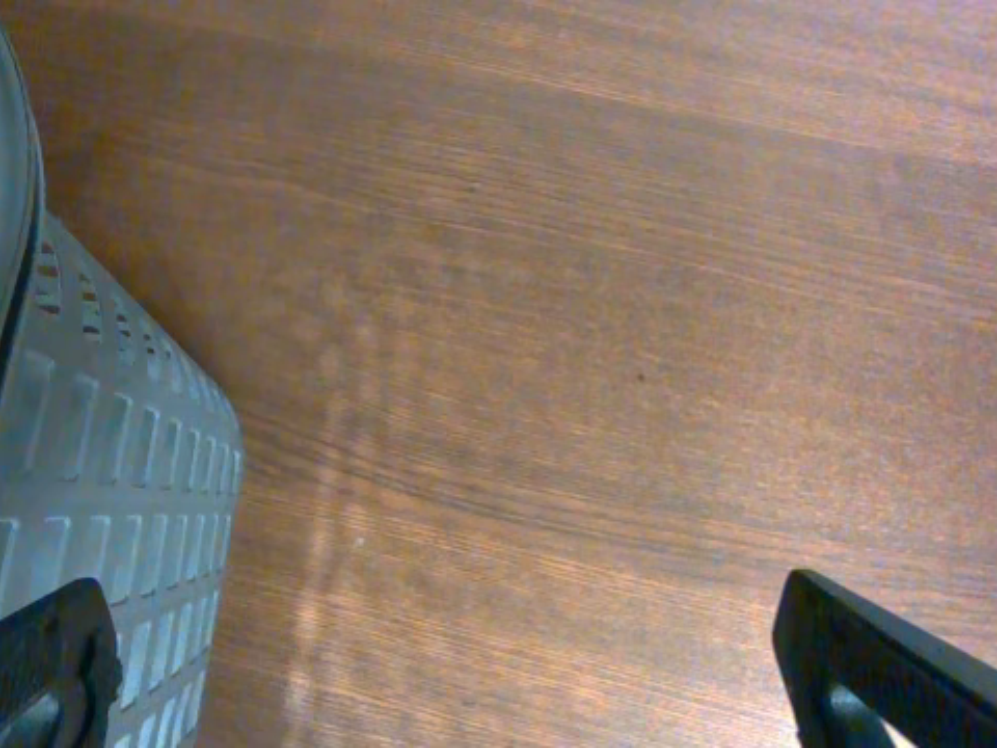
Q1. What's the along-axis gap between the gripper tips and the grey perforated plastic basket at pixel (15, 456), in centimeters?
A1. Roughly 5.5 centimeters ahead of the tips.

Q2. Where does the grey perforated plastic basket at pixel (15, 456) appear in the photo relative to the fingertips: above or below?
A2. The grey perforated plastic basket at pixel (15, 456) appears above the fingertips in the photo.

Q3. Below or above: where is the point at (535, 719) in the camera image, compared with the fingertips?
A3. The point at (535, 719) appears below the fingertips in the camera image.

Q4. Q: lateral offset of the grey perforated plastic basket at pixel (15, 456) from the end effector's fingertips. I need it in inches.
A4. 3.8 inches left, approximately.

